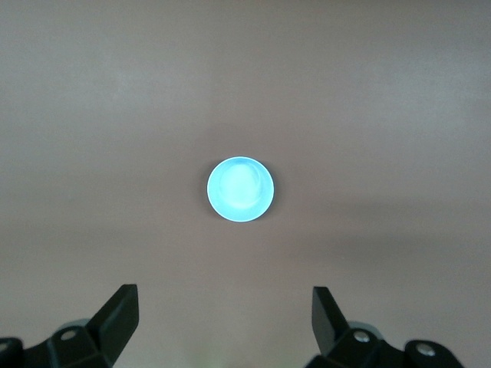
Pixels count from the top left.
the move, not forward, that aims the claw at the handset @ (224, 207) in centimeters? not found
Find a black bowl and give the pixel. can't see any black bowl
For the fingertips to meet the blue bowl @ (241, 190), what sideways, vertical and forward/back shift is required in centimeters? 0.3 to the right; 0.1 up; 41.9 forward
